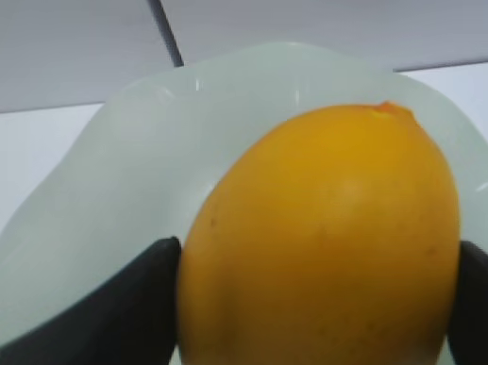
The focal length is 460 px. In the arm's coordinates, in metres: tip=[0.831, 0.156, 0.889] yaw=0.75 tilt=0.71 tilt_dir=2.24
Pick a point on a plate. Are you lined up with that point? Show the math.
Plate: at (130, 185)
Where the gripper would land if lowered straight down: (310, 271)
Offset right in the picture ≈ -0.064 m
Offset up in the picture ≈ 0.035 m
Picture right, in the arm's axes = (cos(yaw), sin(yaw)) = (cos(0.75), sin(0.75)) = (0.732, 0.682)
Picture up, in the arm's axes = (-sin(yaw), cos(yaw)) = (-0.682, 0.732)
Move = offset right × picture right + offset up × picture up = -0.064 × (0.732, 0.682) + 0.035 × (-0.682, 0.732) = (-0.071, -0.018) m
Goal = tip + move = (0.831, 0.156) + (-0.071, -0.018) = (0.760, 0.138) m
Distance to move = √((-0.071)² + (-0.018)²) = 0.073 m
Lined up (within 0.02 m)? 0.073 ≥ 0.02, so no
